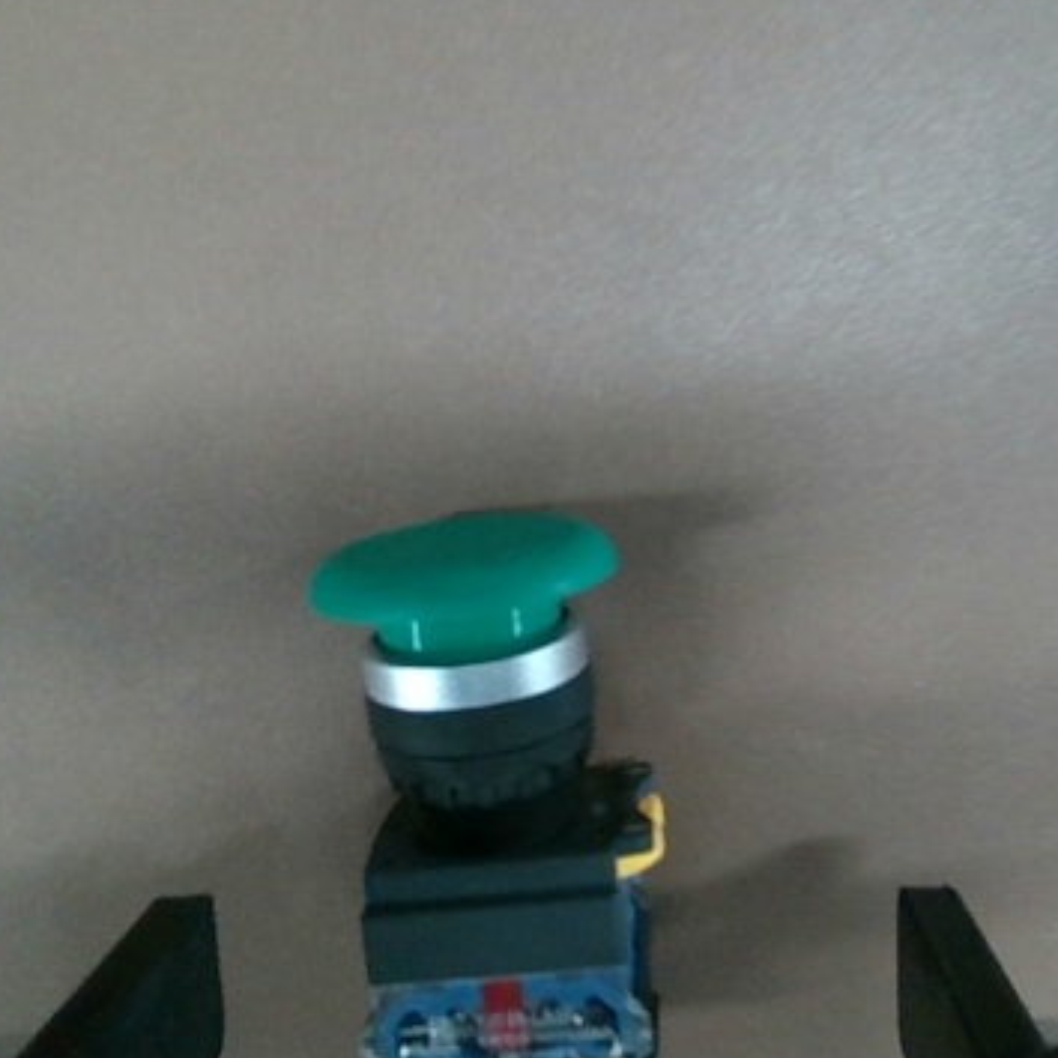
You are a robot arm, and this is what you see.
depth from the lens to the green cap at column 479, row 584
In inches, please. 5.8 inches or so.
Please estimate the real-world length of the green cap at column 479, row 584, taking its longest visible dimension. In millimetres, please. 40 millimetres, roughly.
